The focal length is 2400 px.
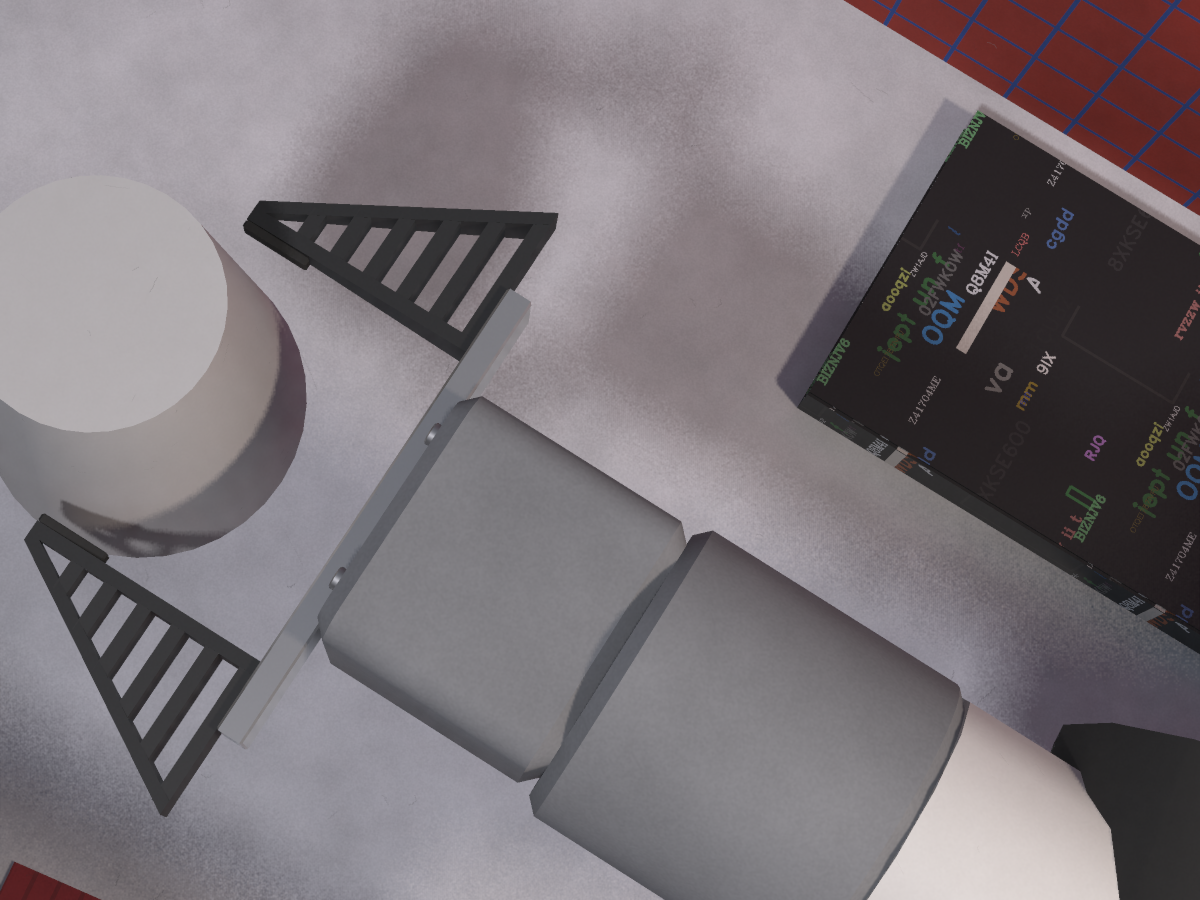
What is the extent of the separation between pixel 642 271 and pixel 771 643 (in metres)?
0.384

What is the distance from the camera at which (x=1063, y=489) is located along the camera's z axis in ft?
2.658

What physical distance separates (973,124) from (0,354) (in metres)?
0.468

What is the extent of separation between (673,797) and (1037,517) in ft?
1.245

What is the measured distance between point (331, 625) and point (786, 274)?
407 millimetres

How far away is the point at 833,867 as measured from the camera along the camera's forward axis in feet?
1.480

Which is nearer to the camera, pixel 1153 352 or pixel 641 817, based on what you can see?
pixel 641 817

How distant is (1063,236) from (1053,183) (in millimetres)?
19

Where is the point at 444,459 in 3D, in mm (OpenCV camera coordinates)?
(-30, 2, 465)

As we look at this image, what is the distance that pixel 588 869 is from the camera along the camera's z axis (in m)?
0.781

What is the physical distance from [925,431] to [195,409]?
0.398m

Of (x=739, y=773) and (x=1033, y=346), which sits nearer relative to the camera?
(x=739, y=773)

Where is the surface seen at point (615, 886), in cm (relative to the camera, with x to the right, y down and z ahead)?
(0.5, 14.2, 78.1)

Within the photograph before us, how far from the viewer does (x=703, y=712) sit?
1.483 ft

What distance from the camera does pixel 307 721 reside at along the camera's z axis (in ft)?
2.565

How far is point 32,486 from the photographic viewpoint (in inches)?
19.57

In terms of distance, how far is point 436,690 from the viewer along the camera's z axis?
45.7 centimetres

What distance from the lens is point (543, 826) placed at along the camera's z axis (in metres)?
0.783

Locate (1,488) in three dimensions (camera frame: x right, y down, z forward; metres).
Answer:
(-0.197, 0.013, 0.787)

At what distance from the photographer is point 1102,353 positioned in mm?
823
